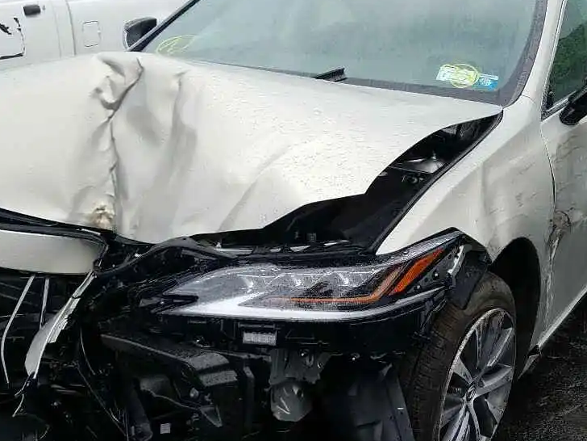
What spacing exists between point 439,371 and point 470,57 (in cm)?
144

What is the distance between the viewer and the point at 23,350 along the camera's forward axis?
9.21 feet

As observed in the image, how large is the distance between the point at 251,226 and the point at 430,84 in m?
1.36

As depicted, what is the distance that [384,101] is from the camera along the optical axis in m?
3.41

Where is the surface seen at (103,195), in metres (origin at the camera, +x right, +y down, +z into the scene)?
(-0.58, -0.08, 2.98)

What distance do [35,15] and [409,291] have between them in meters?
4.87

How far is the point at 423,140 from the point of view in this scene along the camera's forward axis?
3.14 meters

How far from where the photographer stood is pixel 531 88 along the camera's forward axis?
12.0 feet

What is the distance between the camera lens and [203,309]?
8.28 ft

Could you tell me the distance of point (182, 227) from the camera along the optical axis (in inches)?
110

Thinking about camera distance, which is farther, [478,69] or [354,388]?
[478,69]

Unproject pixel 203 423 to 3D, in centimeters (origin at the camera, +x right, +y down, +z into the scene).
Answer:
(-23, 53, 252)

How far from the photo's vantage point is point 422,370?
2.96 metres

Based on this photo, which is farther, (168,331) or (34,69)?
(34,69)

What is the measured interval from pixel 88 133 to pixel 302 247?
2.76ft

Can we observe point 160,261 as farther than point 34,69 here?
No

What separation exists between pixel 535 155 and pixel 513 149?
169 mm

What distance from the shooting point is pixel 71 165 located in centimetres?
303

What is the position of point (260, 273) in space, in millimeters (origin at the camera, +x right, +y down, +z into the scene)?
(-89, 143, 2607)

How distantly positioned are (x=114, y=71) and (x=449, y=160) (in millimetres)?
1163

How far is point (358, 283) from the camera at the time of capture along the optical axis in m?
2.64
